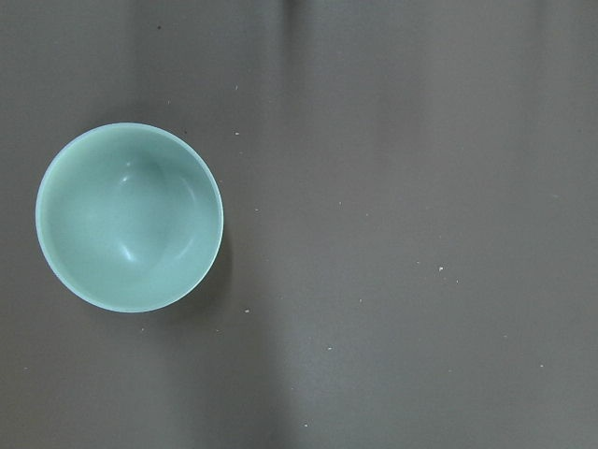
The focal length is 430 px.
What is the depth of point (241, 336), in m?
0.370
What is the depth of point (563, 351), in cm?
36.5
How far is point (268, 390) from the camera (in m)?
0.374
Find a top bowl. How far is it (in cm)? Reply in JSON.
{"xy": [129, 217], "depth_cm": 35.6}
